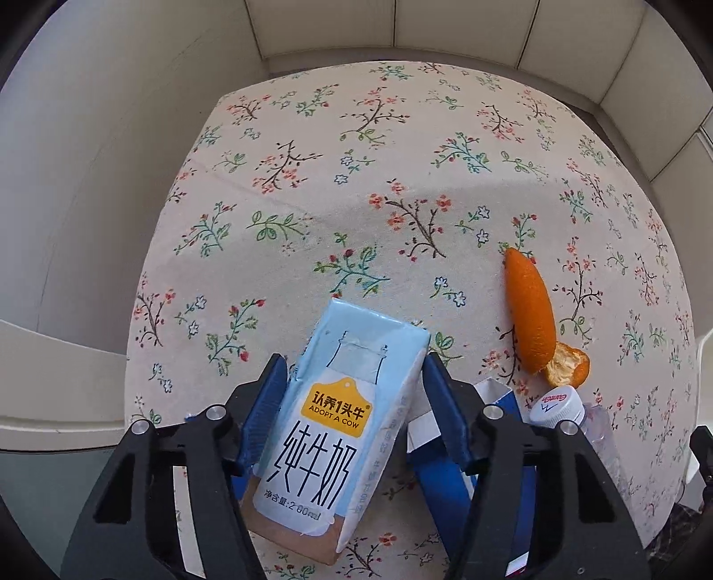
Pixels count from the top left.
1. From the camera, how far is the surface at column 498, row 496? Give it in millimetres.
The camera is separated from the surface at column 498, row 496 by 43 mm.
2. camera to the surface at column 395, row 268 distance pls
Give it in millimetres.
The distance between the lens and the surface at column 395, row 268 is 165 mm.
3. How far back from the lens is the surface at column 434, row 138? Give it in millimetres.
The distance from the camera to the surface at column 434, row 138 is 188 mm.
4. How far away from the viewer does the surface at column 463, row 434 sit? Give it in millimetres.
The camera sees the surface at column 463, row 434 at a depth of 69 mm.
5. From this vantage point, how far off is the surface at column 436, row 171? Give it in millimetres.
The camera depth at the surface at column 436, row 171 is 178 mm.
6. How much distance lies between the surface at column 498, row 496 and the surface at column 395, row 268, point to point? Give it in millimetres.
As the crow flies, the surface at column 498, row 496 to the surface at column 395, row 268 is 136 mm.
